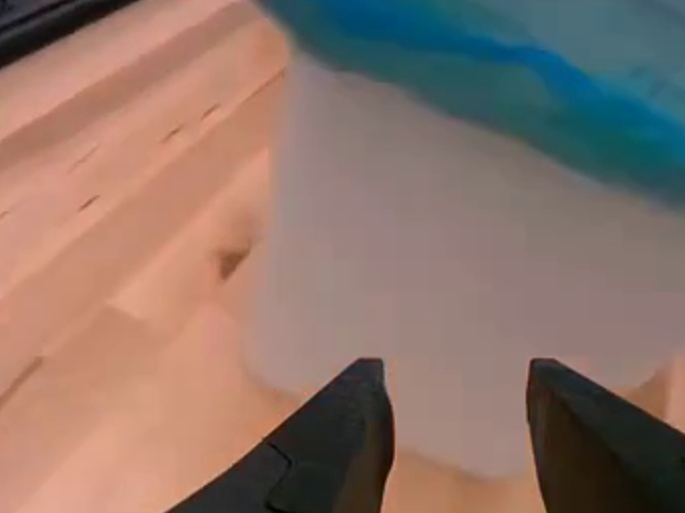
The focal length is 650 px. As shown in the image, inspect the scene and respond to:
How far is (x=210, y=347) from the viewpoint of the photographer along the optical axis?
0.38 m

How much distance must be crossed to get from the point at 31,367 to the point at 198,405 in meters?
0.09

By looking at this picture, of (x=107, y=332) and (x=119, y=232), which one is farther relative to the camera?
(x=119, y=232)

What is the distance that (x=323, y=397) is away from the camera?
8.7cm

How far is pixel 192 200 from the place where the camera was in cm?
45.1

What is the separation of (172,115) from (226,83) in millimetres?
64

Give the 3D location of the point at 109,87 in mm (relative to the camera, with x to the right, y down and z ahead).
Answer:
(-172, -126, 505)

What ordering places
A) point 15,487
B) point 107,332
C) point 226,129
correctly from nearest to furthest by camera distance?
point 15,487 < point 107,332 < point 226,129

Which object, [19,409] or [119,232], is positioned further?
[119,232]

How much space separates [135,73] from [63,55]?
0.05 metres

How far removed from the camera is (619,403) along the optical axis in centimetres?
8.2

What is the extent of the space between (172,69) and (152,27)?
59 millimetres

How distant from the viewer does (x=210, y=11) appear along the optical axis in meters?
0.60

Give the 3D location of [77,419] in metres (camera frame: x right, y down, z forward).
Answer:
(-0.132, 0.082, 0.337)

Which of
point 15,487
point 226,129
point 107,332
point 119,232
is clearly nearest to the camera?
point 15,487

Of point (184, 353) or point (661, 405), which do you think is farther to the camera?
point (661, 405)

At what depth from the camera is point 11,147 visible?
443 millimetres

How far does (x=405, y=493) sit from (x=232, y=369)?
11.9 cm

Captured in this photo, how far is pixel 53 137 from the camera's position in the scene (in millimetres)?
458

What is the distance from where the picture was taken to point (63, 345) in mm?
361

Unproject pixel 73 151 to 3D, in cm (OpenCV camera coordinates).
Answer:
(-17.8, -7.0, 45.4)

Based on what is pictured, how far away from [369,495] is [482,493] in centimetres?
30.4

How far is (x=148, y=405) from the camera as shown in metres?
0.35
